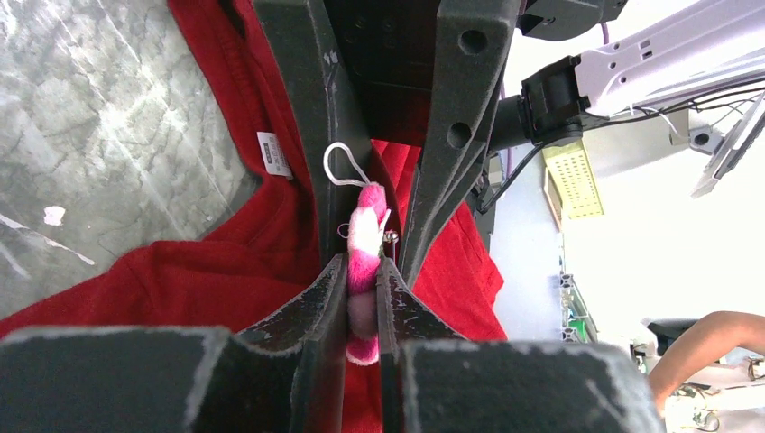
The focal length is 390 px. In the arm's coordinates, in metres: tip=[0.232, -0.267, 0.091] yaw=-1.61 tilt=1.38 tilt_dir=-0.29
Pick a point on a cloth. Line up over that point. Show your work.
Cloth: at (218, 280)
Spot straight below the gripper: (276, 280)
Gap right in the picture ≈ -0.025 m
Gap up in the picture ≈ -0.004 m
Picture right, in the arm's axes = (cos(yaw), sin(yaw)) = (cos(-1.61), sin(-1.61)) = (-0.039, -0.999)
Picture up, in the arm's axes = (-sin(yaw), cos(yaw)) = (0.999, -0.039)
Move = gap right × picture right + gap up × picture up = -0.025 × (-0.039, -0.999) + (-0.004) × (0.999, -0.039) = (-0.003, 0.025) m
Target = tip + move = (0.232, -0.267) + (-0.003, 0.025) = (0.229, -0.242) m
Distance to move = √((-0.003)² + 0.025²) = 0.025 m
Lined up before moving (within 0.02 m)? 0.025 ≥ 0.02, so no
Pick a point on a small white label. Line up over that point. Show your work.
Small white label: at (277, 167)
Spot straight below the gripper: (276, 280)
Gap right in the picture ≈ 0.005 m
Gap up in the picture ≈ 0.067 m
Picture right, in the arm's axes = (cos(yaw), sin(yaw)) = (cos(-1.61), sin(-1.61)) = (-0.039, -0.999)
Picture up, in the arm's axes = (-sin(yaw), cos(yaw)) = (0.999, -0.039)
Move = gap right × picture right + gap up × picture up = 0.005 × (-0.039, -0.999) + 0.067 × (0.999, -0.039) = (0.067, -0.008) m
Target = tip + move = (0.232, -0.267) + (0.067, -0.008) = (0.299, -0.275) m
Distance to move = √(0.067² + (-0.008)²) = 0.067 m
Lined up before moving (within 0.02 m)? 0.067 ≥ 0.02, so no
